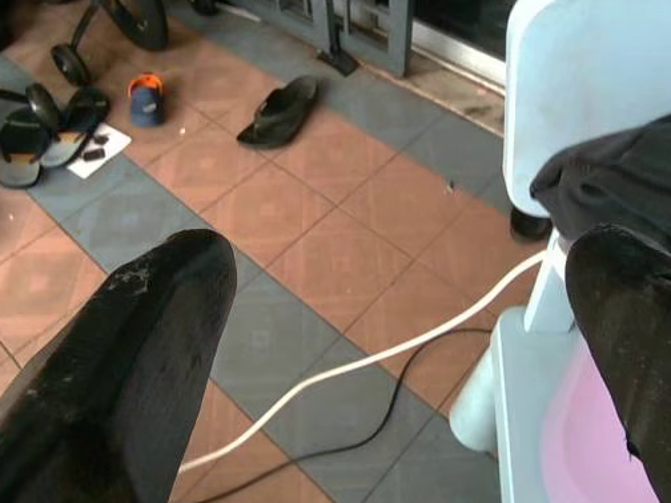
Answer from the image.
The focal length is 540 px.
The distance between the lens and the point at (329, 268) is 95.9 centimeters.
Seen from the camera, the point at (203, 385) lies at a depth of 9.2 centimeters.
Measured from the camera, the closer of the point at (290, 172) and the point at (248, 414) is the point at (248, 414).
